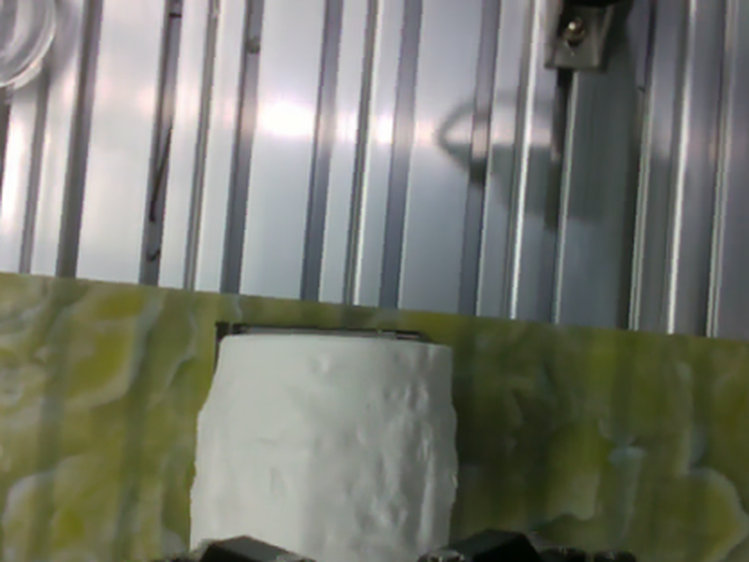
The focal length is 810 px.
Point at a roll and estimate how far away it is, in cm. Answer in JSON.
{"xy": [327, 421], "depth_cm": 26.5}
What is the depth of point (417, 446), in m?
0.274
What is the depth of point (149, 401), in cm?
37.4
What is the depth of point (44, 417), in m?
0.371
